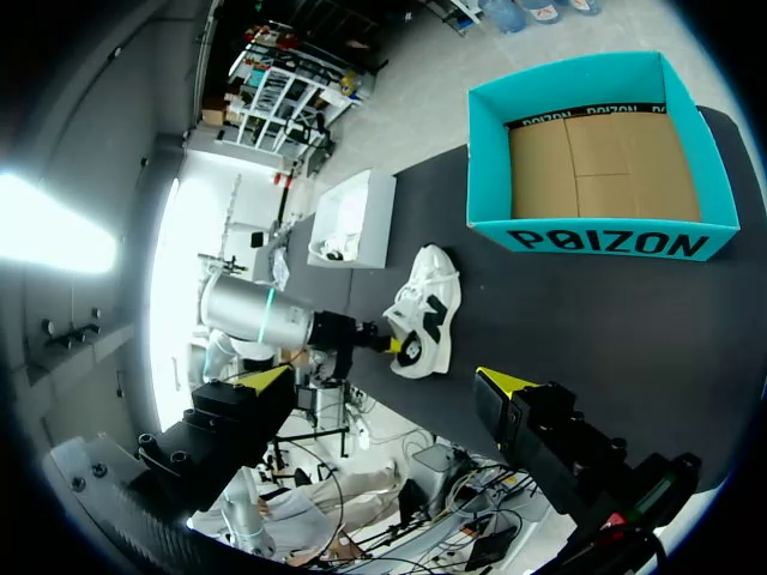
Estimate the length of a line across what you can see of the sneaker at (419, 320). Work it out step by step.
Real size ≈ 28.6 cm
Endpoints: (409, 378), (433, 244)
Apparent size = √((433 - 409)² + (378 - 244)²) = 136 px
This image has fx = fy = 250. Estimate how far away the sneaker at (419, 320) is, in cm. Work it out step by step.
Depth = focal length · real size / apparent size = 250 · 28.6 / 136 = 52.6 cm
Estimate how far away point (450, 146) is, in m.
1.65
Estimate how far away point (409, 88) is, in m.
2.14
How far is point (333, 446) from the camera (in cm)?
235.3
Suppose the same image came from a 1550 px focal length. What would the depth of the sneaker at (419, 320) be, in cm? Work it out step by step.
Depth = focal length · real size / apparent size = 1550 · 28.6 / 136 = 326.0 cm
